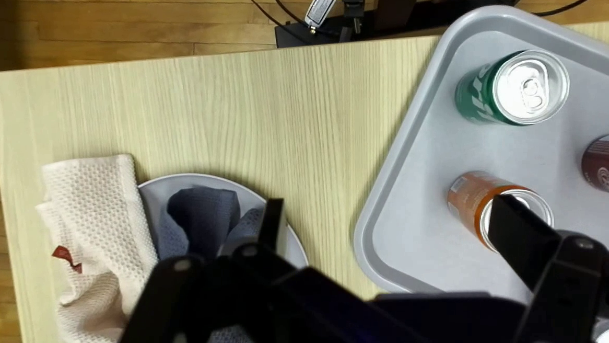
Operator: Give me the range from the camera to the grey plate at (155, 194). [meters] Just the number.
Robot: 0.433
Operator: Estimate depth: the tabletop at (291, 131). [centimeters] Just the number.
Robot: 41.2
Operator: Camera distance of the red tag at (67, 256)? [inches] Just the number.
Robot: 16.0
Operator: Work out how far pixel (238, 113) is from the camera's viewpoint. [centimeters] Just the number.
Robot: 41.7
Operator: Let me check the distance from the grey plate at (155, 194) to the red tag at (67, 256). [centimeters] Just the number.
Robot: 10.5
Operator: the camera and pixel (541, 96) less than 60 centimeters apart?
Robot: yes
